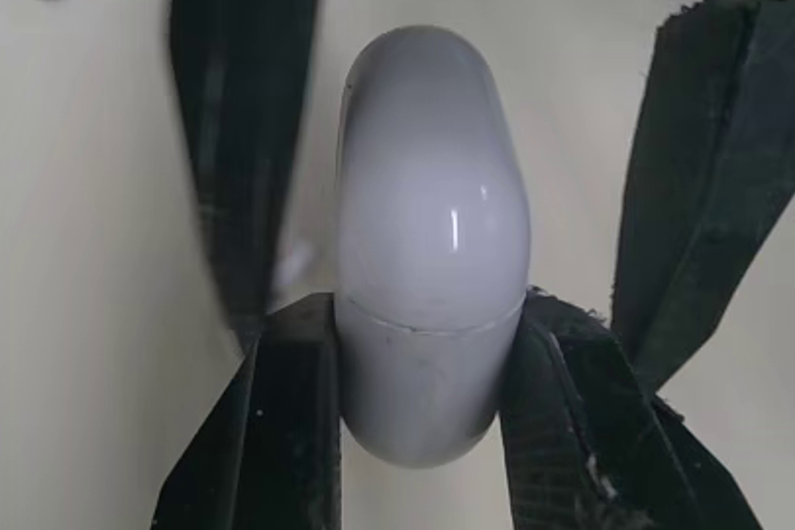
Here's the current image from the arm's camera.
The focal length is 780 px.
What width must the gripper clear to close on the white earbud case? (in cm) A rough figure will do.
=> Around 2 cm across.
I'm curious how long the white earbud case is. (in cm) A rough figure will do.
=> Somewhere around 5 cm.
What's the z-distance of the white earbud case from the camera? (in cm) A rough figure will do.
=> I'd estimate 8 cm.
